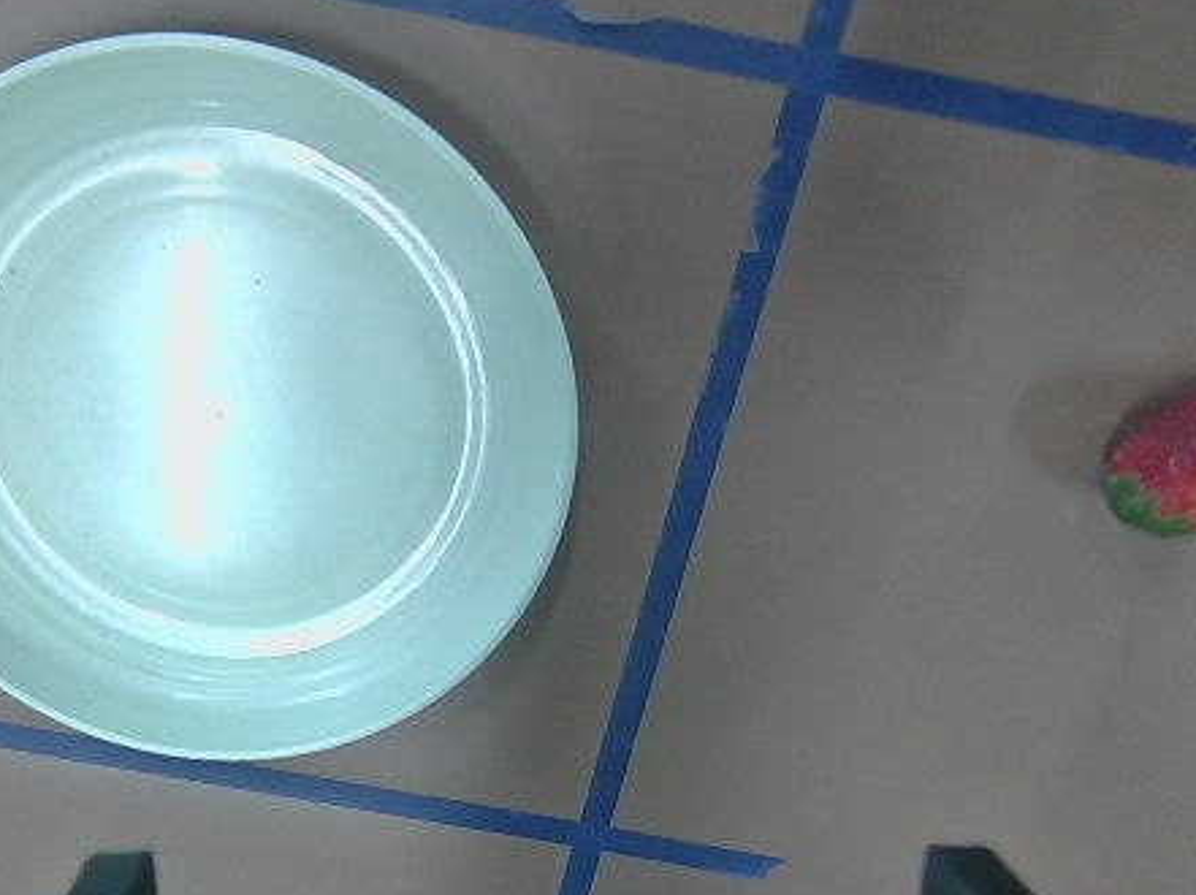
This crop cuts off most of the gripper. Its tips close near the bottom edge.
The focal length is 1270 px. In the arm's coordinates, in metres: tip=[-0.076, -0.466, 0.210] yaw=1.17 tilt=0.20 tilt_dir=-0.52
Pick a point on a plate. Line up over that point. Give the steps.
Plate: pixel (202, 372)
Going straight down, the gripper lands at: (518, 427)
Gap right in the image ≈ -0.086 m
Gap up in the image ≈ 0.013 m
Image right, in the arm's axes = (cos(yaw), sin(yaw)) = (cos(1.17), sin(1.17)) = (0.390, 0.921)
Image up, in the arm's axes = (-sin(yaw), cos(yaw)) = (-0.921, 0.390)
Move = gap right × image right + gap up × image up = -0.086 × (0.390, 0.921) + 0.013 × (-0.921, 0.390) = (-0.046, -0.074) m
Target = tip + move = (-0.076, -0.466) + (-0.046, -0.074) = (-0.122, -0.540) m
Length of the move = √((-0.046)² + (-0.074)²) = 0.087 m
Lined up before the move (within 0.02 m)? 0.087 ≥ 0.02, so no
